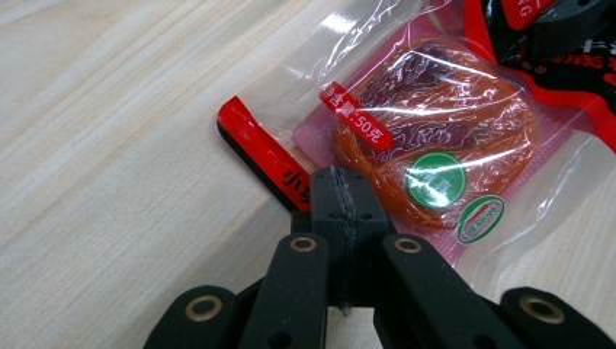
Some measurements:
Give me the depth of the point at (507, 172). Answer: It's 10.9cm away.
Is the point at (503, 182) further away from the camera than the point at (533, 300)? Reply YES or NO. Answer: YES
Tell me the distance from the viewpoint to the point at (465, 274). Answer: 11.4cm.
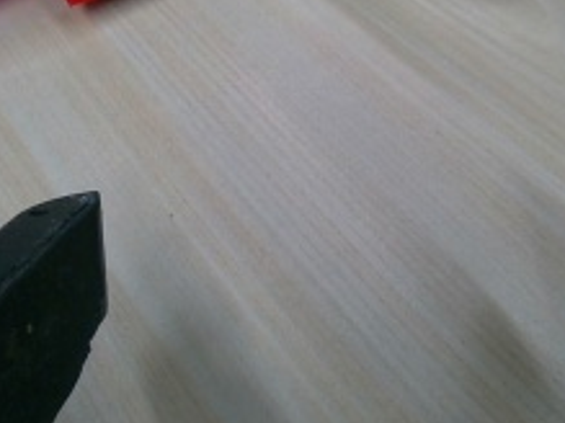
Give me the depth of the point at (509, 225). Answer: It's 12.5cm away.
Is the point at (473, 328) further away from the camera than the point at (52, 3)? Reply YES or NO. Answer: NO
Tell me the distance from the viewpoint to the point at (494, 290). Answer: 11.9cm.
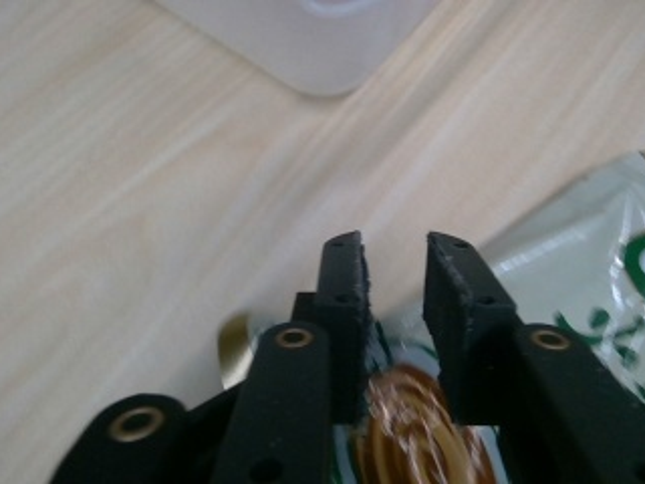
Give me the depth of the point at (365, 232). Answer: It's 15.8cm away.
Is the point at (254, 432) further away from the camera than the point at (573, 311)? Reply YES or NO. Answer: NO
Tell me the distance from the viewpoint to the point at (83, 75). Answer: 18.8cm.
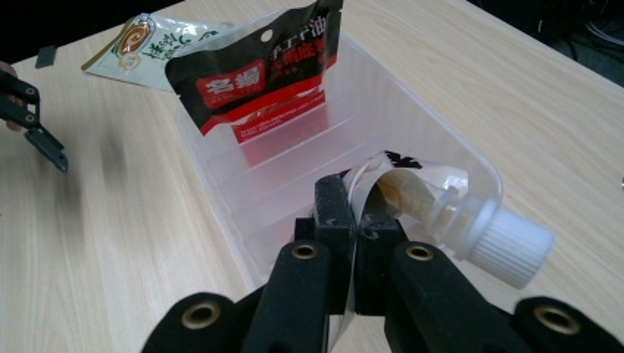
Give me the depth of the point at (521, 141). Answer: It's 28.9cm away.
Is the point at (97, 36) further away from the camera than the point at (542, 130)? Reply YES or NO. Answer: YES
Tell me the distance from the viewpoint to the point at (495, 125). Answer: 30.2cm.
